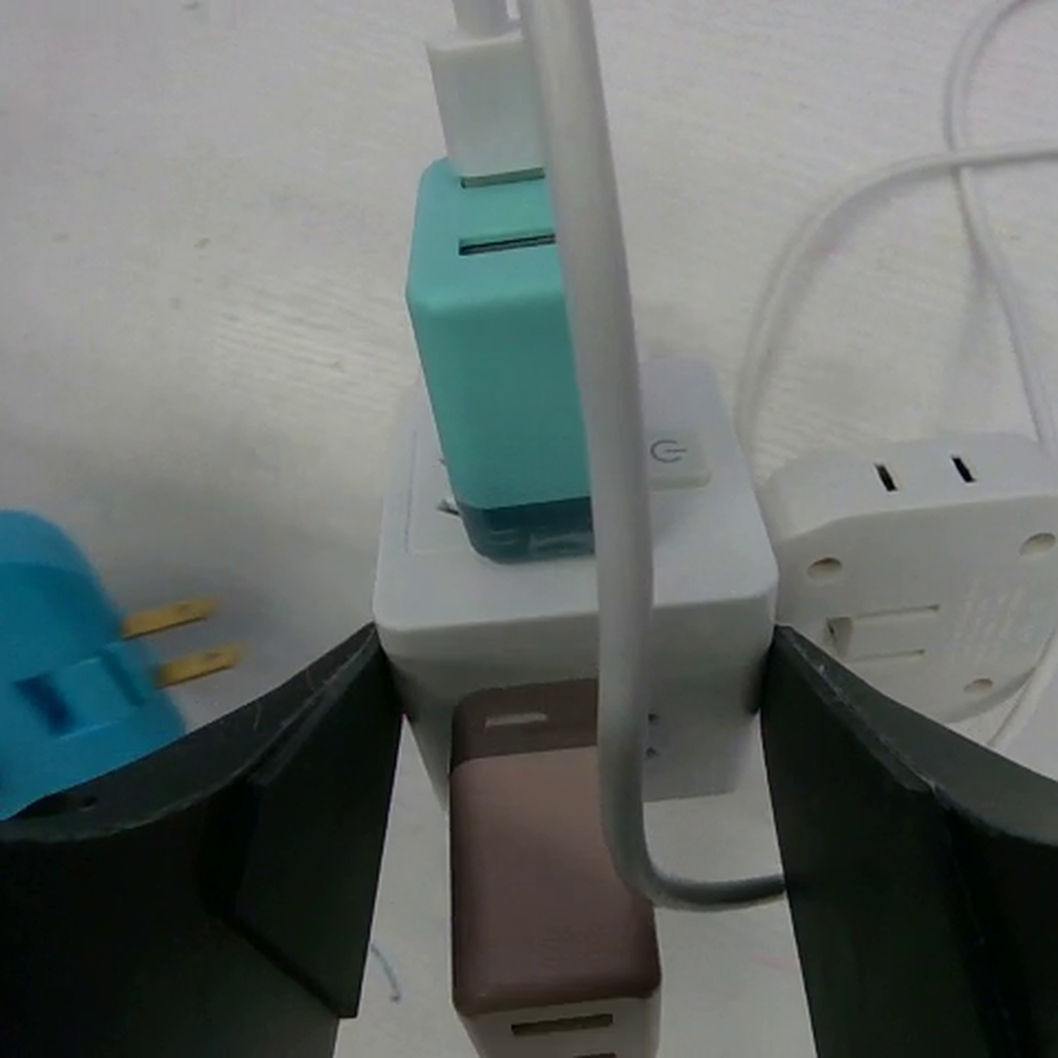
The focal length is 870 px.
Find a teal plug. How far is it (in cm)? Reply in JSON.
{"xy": [488, 307], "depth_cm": 9.7}
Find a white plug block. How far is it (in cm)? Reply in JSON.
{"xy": [933, 556], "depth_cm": 13.8}
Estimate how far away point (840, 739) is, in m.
0.099
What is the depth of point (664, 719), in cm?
13.9
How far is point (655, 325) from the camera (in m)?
0.234
